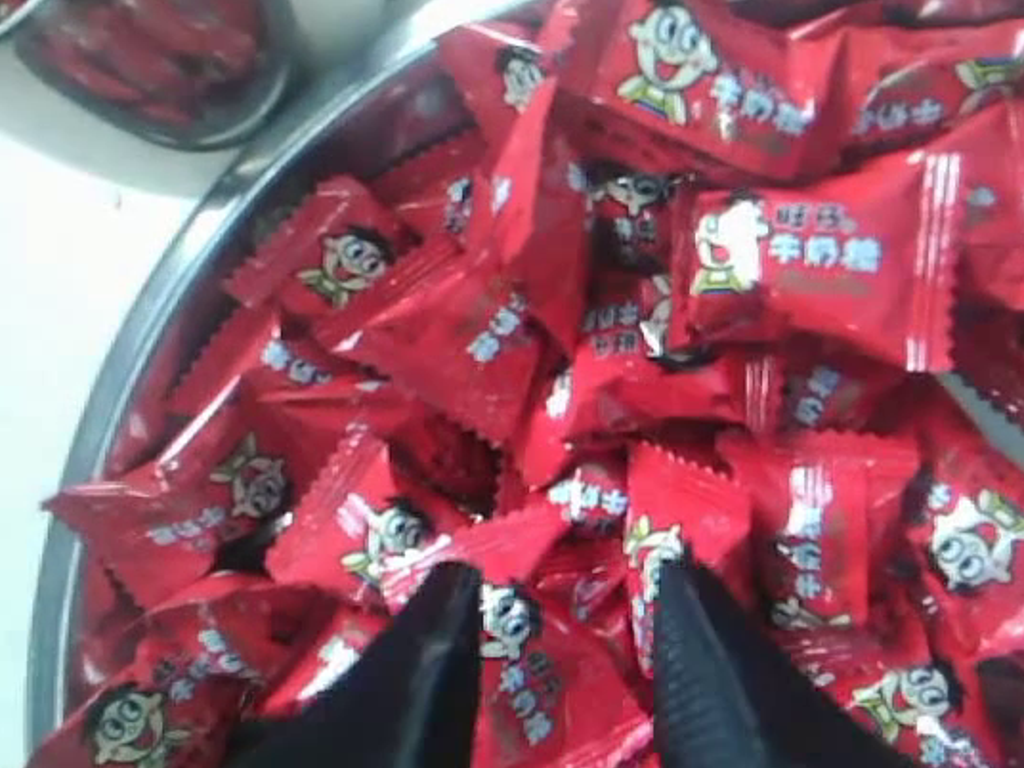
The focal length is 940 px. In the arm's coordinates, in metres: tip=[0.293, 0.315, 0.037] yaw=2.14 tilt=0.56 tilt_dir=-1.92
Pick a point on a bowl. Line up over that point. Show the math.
Bowl: at (379, 109)
Where the gripper would land: (637, 592)
Gap right in the picture ≈ -0.042 m
Gap up in the picture ≈ 0.079 m
Picture right, in the arm's axes = (cos(yaw), sin(yaw)) = (cos(2.14), sin(2.14)) = (-0.539, 0.842)
Picture up, in the arm's axes = (-sin(yaw), cos(yaw)) = (-0.842, -0.539)
Move = gap right × picture right + gap up × picture up = -0.042 × (-0.539, 0.842) + 0.079 × (-0.842, -0.539) = (-0.044, -0.078) m
New position = tip + move = (0.293, 0.315) + (-0.044, -0.078) = (0.249, 0.237) m
Distance to move = √((-0.044)² + (-0.078)²) = 0.090 m
Already lined up (within 0.02 m)? 0.090 ≥ 0.02, so no
